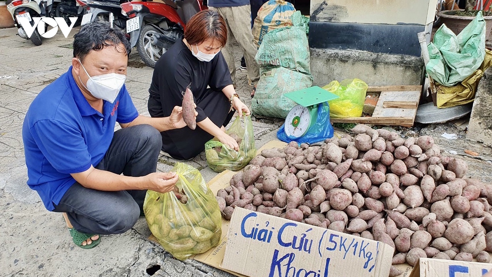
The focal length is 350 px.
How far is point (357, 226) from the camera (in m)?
1.981
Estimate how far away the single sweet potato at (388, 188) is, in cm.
204.9
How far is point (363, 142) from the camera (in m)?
2.229
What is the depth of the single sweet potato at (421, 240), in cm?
187.1
